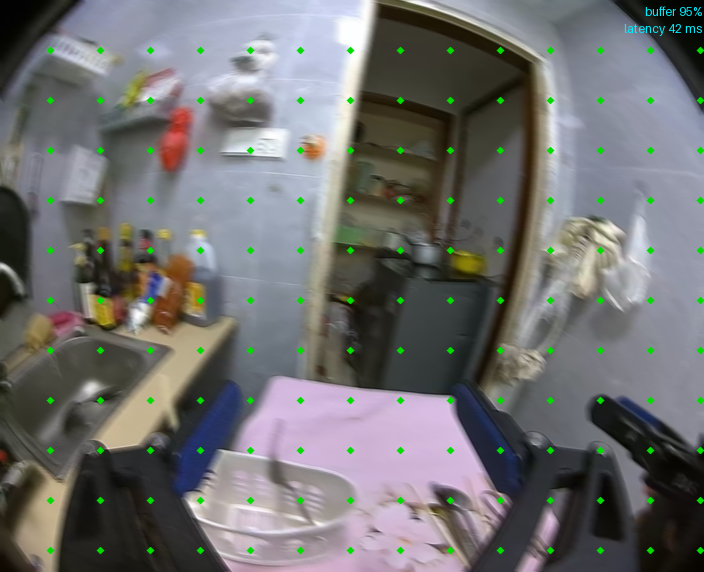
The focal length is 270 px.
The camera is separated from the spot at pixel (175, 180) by sixty centimetres.
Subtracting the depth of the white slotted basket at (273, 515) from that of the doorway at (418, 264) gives one hundred twenty-two centimetres.
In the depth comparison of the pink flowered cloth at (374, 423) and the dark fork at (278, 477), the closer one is the dark fork.
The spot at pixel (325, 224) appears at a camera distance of seventy centimetres.
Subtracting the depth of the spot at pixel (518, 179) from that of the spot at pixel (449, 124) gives sixty-one centimetres.
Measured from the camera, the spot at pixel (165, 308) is fifty-seven centimetres away.
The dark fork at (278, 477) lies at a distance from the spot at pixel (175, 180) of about seventy-nine centimetres.
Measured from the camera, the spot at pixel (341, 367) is one hundred eighty-four centimetres away.
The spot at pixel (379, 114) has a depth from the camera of one hundred seventy-two centimetres.
